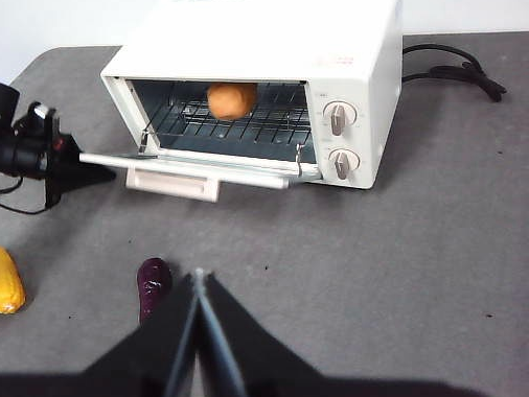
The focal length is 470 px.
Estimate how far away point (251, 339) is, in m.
0.092
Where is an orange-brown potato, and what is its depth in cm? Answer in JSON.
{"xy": [230, 99], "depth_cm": 61.4}
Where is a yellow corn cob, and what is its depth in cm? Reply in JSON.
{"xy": [2, 280], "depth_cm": 67.5}
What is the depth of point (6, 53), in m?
1.292
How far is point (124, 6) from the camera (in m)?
1.034
